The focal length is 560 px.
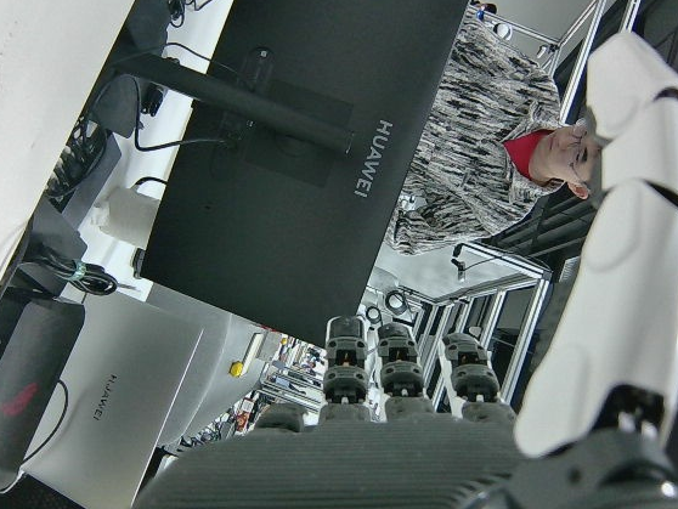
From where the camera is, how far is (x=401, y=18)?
0.769 metres

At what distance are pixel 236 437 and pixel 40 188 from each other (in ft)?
1.738

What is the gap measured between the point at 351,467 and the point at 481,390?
4.26 inches

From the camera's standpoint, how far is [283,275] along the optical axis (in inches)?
30.52

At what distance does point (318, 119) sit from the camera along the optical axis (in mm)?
706

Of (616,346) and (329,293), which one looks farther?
(329,293)

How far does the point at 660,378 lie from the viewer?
90mm

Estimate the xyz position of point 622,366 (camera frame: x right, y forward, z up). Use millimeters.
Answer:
(46, 91, -18)

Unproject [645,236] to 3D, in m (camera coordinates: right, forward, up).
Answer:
(0.054, 0.099, 0.003)

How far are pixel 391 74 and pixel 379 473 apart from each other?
722mm

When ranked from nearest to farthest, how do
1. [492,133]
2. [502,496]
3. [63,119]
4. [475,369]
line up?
[502,496] < [475,369] < [63,119] < [492,133]

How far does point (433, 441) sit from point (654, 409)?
0.042 m

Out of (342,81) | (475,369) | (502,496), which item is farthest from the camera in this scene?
(342,81)

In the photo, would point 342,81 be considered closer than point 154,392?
Yes

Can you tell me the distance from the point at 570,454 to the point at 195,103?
804 mm

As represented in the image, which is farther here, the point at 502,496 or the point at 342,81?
the point at 342,81

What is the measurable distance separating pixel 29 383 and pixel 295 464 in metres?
0.751

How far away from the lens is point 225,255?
2.598 ft

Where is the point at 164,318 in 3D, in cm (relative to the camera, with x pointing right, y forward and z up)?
(-26.8, 87.5, -9.9)

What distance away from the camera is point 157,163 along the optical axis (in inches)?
39.84

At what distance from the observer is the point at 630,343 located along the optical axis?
0.092 meters

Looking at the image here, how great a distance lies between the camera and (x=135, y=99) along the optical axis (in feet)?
2.661

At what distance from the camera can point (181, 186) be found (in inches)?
31.74
